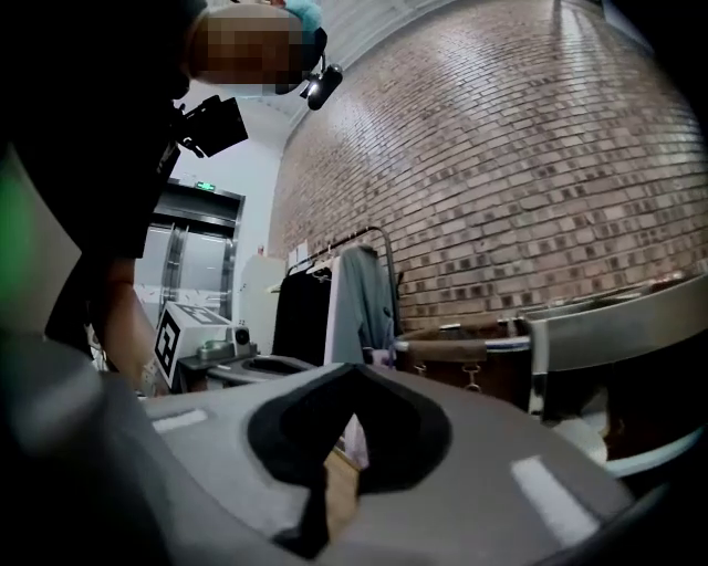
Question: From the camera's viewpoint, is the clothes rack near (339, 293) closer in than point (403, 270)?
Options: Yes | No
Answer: Yes

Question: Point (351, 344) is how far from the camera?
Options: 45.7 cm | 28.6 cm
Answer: 45.7 cm

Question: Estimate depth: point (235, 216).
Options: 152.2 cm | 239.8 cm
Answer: 239.8 cm

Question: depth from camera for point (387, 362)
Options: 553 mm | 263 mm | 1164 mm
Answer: 553 mm

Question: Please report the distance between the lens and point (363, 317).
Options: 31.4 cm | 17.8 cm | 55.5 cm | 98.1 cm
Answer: 55.5 cm

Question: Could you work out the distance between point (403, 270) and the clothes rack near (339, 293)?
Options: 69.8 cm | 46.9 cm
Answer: 46.9 cm

